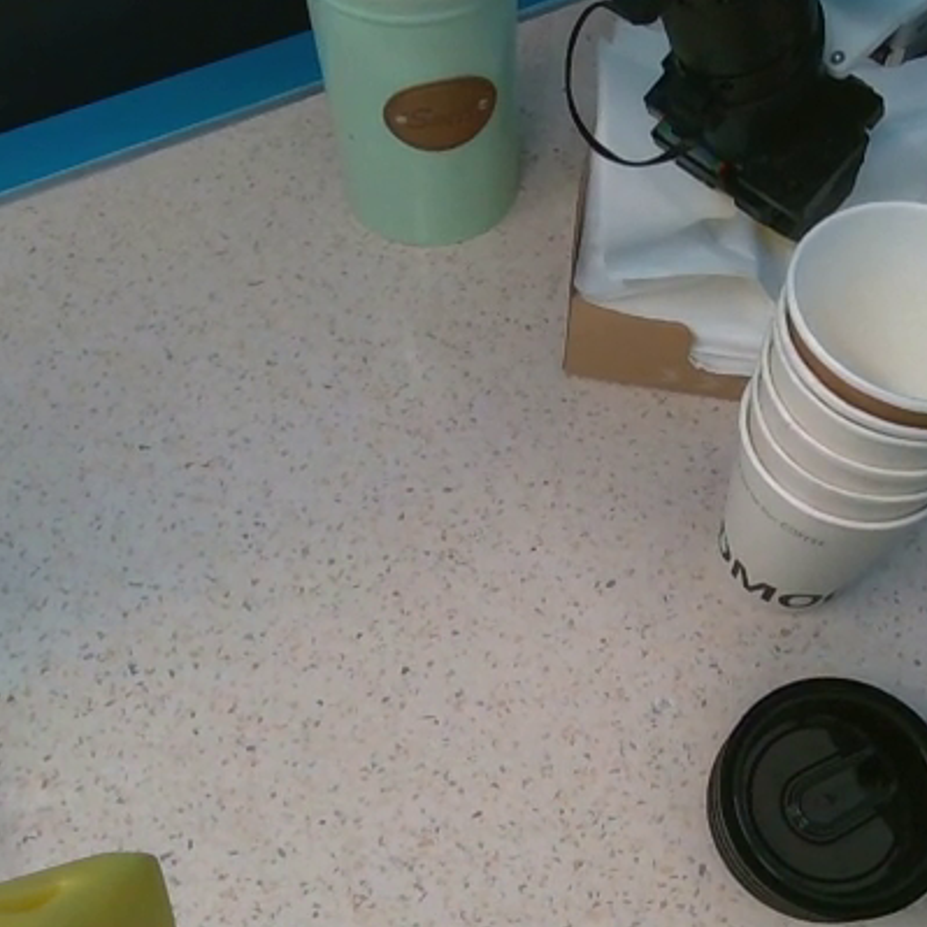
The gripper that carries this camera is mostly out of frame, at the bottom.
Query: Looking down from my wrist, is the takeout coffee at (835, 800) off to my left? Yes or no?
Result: no
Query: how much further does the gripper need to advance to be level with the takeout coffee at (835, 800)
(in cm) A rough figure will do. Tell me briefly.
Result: Looks like 21 cm.
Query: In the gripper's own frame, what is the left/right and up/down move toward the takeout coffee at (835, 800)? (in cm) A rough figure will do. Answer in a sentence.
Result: The gripper should go 11 cm right and 17 cm down.
